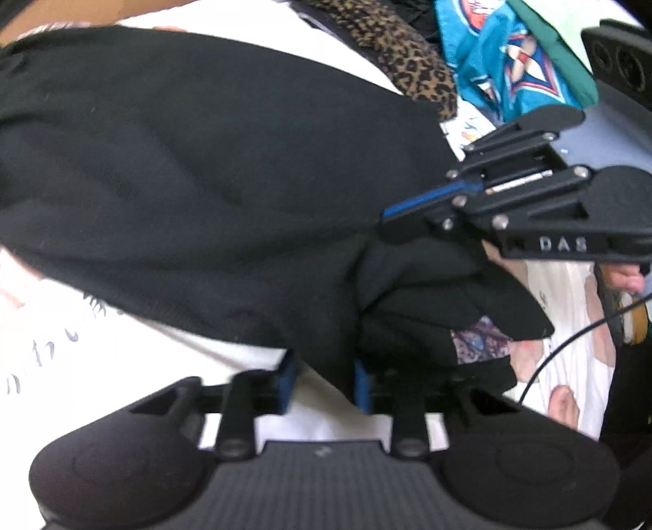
What is the distance between the camera and point [430, 116]?
A. 32.1 centimetres
B. 15.1 centimetres
Answer: A. 32.1 centimetres
need distance point [344, 402] to the leopard-print cloth at [403, 53]
A. 43.3 centimetres
B. 21.1 centimetres
C. 88.7 centimetres
Answer: A. 43.3 centimetres
Taking 20 centimetres as the threshold, is the leopard-print cloth at [403, 53] beyond it from the camera?
A. No
B. Yes
Answer: B. Yes
farther from camera: point [277, 195] or the teal patterned fabric at [509, 69]?
A. point [277, 195]
B. the teal patterned fabric at [509, 69]
Answer: B. the teal patterned fabric at [509, 69]
If you measured straight from point [277, 195] to point [197, 347] with a ruler, what would you get?
A. 10.6 centimetres
B. 20.1 centimetres
Answer: A. 10.6 centimetres
Quick sanity check: point [349, 35] more than 50 centimetres out from the camera?
A. Yes
B. No
Answer: B. No
